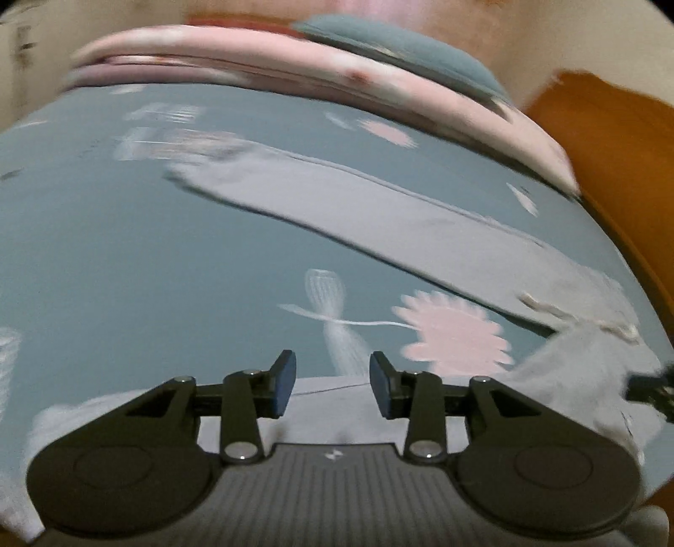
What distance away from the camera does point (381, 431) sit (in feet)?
0.73

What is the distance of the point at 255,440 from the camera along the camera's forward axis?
6.3 centimetres

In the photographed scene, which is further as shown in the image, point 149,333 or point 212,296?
point 212,296

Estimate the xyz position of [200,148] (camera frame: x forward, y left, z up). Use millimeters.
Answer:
(441, 217, 217)

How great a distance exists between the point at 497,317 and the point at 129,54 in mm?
1202

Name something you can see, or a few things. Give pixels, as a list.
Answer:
- wooden headboard (611, 160)

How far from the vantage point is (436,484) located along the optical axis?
0.04m

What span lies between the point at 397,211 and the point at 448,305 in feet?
0.57

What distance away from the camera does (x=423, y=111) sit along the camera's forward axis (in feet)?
2.61

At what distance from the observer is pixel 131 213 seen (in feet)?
1.02

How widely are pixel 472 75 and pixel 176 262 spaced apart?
0.99 metres

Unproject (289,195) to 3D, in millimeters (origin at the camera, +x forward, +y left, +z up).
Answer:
(401, 60, 116)

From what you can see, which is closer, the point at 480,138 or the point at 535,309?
the point at 535,309

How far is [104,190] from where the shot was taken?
12.86 inches

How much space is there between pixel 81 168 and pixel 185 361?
0.39 metres

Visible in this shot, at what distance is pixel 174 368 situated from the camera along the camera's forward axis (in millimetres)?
215

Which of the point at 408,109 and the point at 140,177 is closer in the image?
the point at 140,177

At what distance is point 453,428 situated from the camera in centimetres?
23.8
